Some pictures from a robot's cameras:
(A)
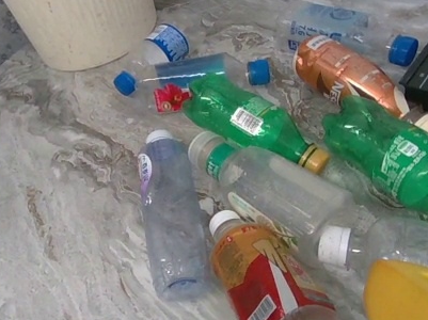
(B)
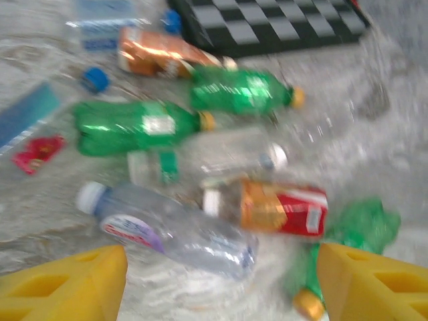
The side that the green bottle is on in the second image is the left.
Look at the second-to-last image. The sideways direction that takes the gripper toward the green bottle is right.
